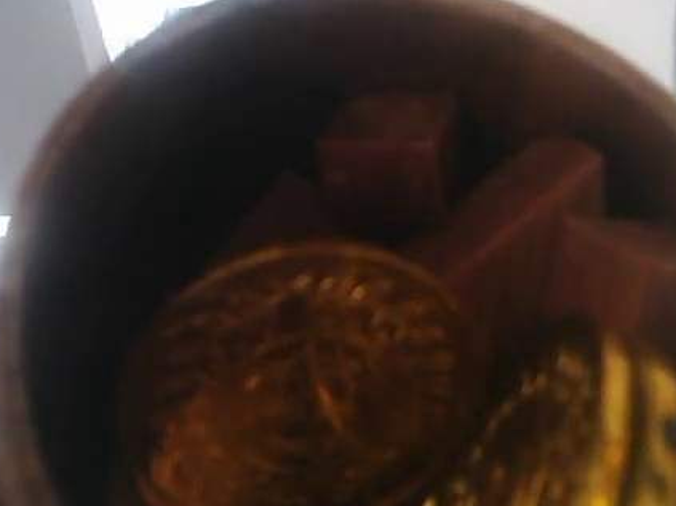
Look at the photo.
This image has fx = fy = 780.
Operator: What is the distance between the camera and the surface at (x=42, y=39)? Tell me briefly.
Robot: The estimated depth of the surface at (x=42, y=39) from the camera is 1071 mm.
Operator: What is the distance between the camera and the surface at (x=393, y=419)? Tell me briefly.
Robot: The estimated depth of the surface at (x=393, y=419) from the camera is 76 mm.
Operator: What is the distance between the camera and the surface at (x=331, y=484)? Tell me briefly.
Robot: The estimated depth of the surface at (x=331, y=484) from the camera is 75 mm.
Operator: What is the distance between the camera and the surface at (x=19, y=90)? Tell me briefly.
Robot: The estimated depth of the surface at (x=19, y=90) from the camera is 1031 mm.
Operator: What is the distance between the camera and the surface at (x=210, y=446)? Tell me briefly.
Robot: The estimated depth of the surface at (x=210, y=446) from the camera is 74 mm.
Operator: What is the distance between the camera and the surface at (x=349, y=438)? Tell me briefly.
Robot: The estimated depth of the surface at (x=349, y=438) from the camera is 76 mm.
